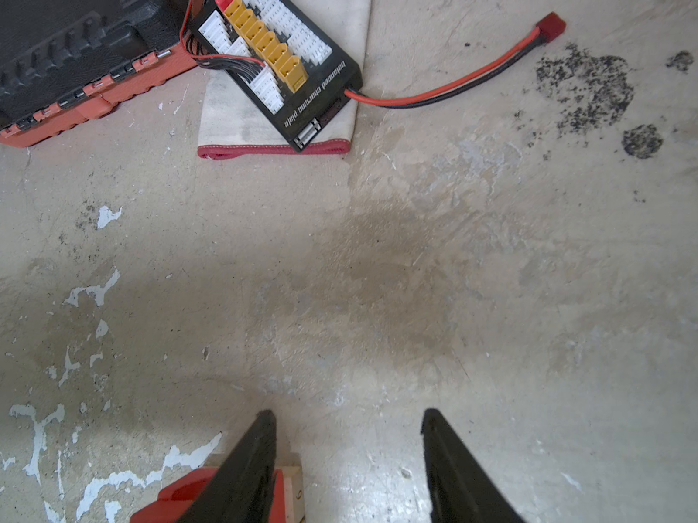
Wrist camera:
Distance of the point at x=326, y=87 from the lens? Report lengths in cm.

approximately 19.8 cm

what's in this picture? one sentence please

a worn, stained floor-like surface with a black charging board on a folded pale cloth, part of a black and orange case, a red object at the bottom edge, and two dark gripper fingers.

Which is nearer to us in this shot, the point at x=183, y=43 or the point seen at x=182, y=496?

the point seen at x=182, y=496

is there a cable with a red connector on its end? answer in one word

yes

